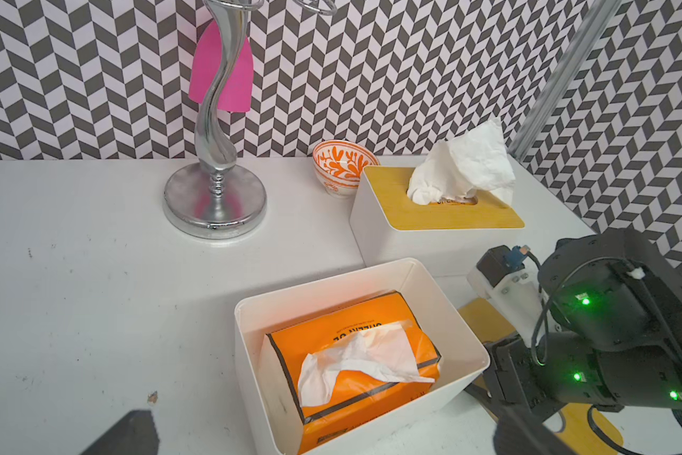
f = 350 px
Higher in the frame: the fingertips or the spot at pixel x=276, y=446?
the fingertips
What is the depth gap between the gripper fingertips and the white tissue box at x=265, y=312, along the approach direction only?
about 20.7 centimeters
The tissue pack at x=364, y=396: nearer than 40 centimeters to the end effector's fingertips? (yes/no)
yes
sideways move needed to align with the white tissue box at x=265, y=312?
left: 4.2 centimeters
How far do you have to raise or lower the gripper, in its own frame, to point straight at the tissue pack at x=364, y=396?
down: 18.0 centimeters
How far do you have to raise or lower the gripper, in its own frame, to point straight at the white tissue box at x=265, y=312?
down: 14.8 centimeters
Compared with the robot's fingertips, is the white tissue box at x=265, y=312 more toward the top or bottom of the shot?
top
